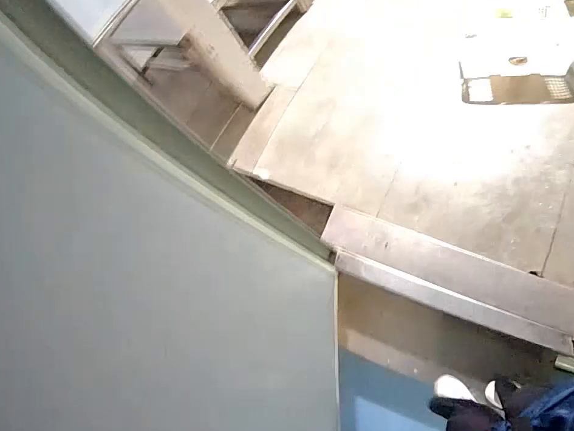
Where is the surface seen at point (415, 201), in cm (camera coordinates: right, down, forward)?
(42.6, -4.7, 119.1)

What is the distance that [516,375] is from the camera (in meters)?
1.004

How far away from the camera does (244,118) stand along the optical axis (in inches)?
71.05

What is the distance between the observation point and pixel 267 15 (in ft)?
7.441

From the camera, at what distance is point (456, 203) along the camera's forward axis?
1132 millimetres

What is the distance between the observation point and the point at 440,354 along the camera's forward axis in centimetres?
114.3

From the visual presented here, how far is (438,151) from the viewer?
3.945ft

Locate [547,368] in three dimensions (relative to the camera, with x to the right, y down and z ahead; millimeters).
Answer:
(861, 550, 984)

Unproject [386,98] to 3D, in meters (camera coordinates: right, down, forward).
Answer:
(0.360, -0.453, 1.356)

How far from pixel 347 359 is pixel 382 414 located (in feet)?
0.853

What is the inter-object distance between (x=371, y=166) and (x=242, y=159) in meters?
0.558

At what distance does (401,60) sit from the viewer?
1380mm

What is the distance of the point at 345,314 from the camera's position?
1.305m

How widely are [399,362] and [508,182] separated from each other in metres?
0.739

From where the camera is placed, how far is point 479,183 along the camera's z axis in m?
1.116

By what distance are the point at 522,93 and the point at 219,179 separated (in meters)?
1.130
